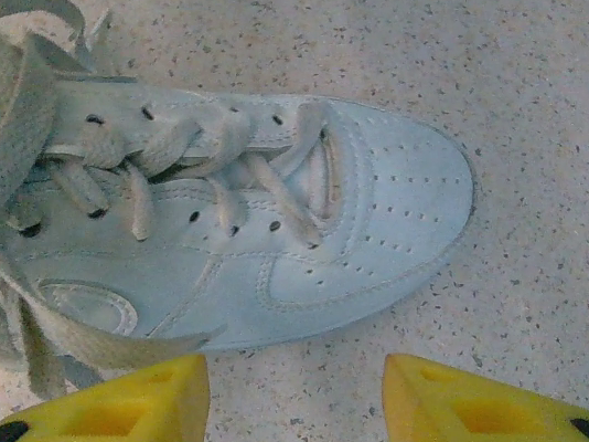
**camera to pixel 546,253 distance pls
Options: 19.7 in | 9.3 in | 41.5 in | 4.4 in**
9.3 in

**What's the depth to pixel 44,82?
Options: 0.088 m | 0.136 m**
0.088 m

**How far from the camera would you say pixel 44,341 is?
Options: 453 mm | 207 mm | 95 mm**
95 mm

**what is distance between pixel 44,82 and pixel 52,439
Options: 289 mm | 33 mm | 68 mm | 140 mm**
68 mm

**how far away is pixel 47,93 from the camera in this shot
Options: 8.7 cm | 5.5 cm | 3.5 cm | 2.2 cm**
8.7 cm

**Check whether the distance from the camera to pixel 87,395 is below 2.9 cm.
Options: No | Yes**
No

